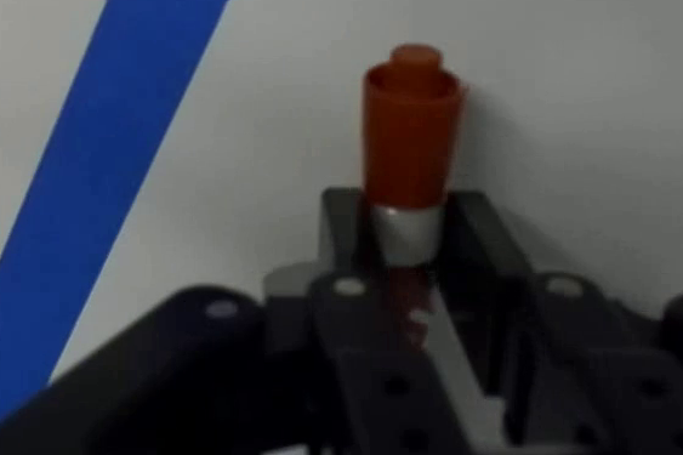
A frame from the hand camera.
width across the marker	15 mm
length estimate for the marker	40 mm
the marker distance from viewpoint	146 mm
